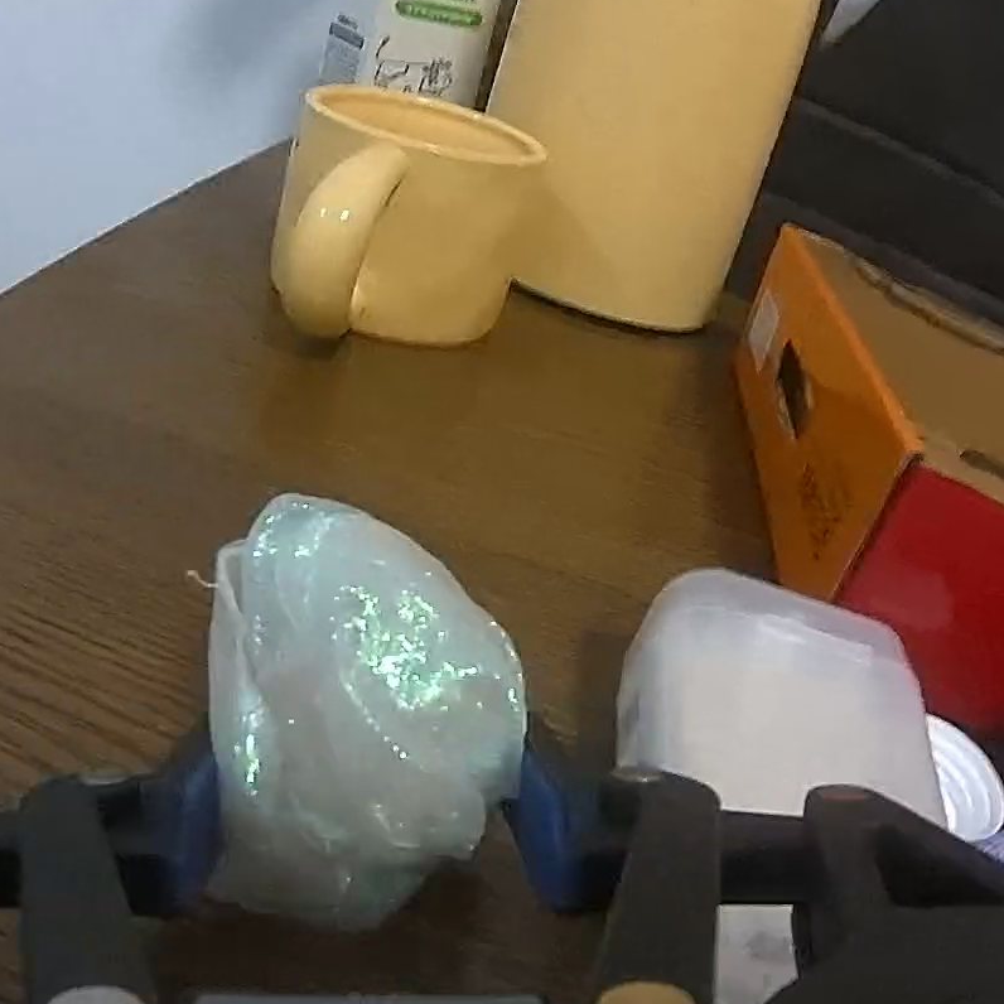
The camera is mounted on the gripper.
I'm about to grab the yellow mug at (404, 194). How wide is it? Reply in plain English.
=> The physical width of the yellow mug at (404, 194) comes out to 0.089 m.
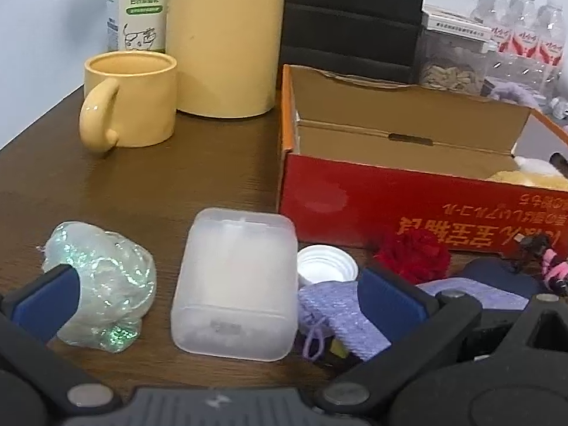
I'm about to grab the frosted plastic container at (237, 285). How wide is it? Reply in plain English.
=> The physical width of the frosted plastic container at (237, 285) comes out to 0.062 m.
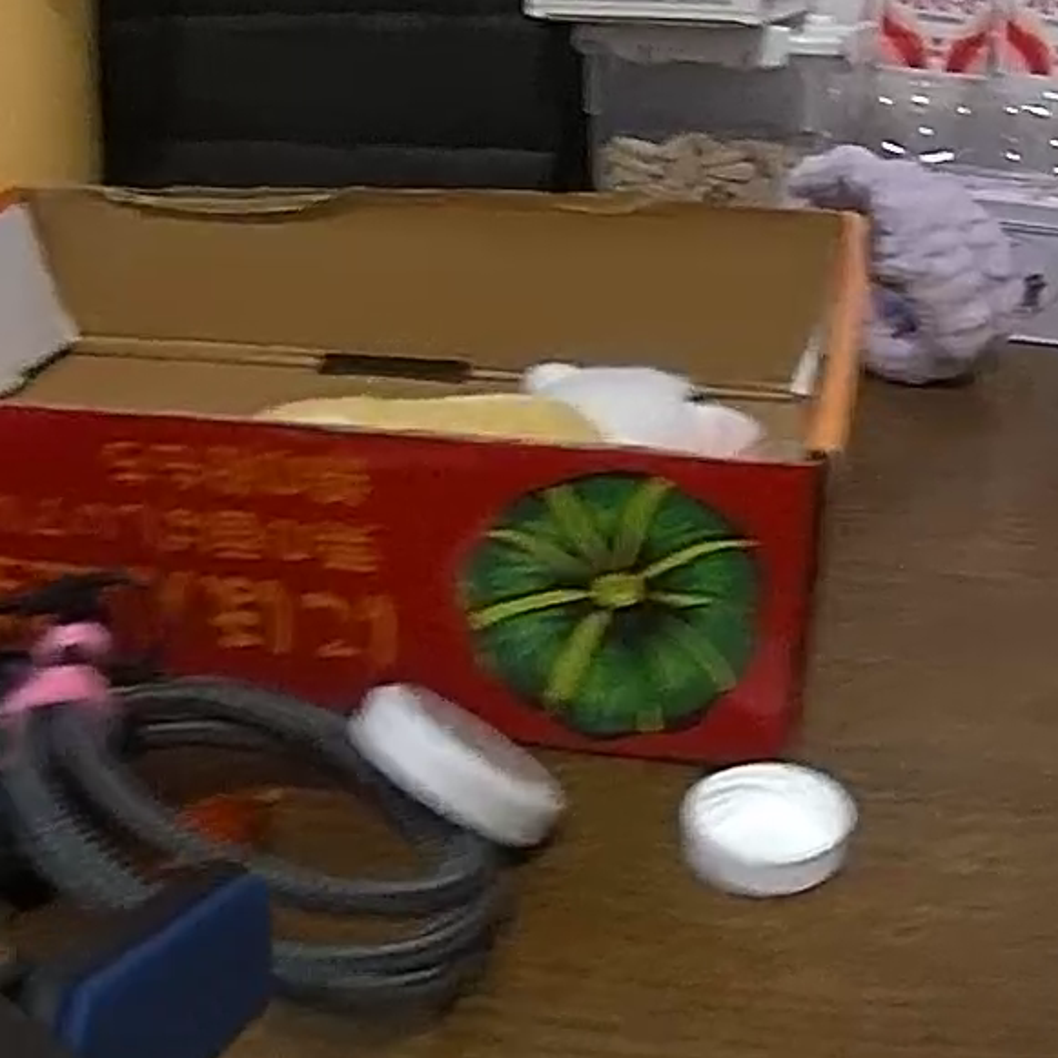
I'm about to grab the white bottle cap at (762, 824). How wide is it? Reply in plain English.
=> The physical width of the white bottle cap at (762, 824) comes out to 0.032 m.
